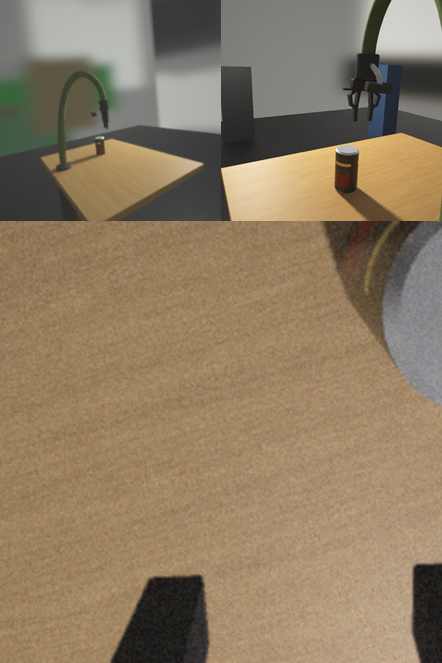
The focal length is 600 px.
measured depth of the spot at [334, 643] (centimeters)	35.3
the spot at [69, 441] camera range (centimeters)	31.6
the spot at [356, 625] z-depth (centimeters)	34.7
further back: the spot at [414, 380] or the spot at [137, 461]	spot at [137, 461]
